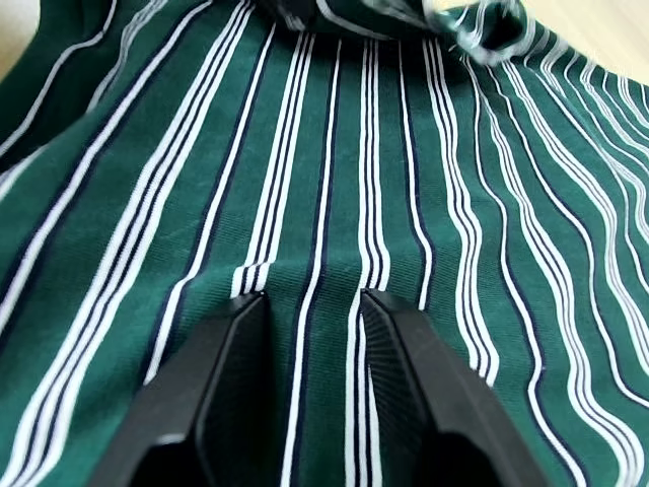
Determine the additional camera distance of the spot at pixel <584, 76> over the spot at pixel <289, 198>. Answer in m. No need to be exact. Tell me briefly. 0.10 m farther.
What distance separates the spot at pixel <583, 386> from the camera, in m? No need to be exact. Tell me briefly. 0.11 m, roughly.
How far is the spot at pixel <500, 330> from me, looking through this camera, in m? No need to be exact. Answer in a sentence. It's about 0.11 m away.
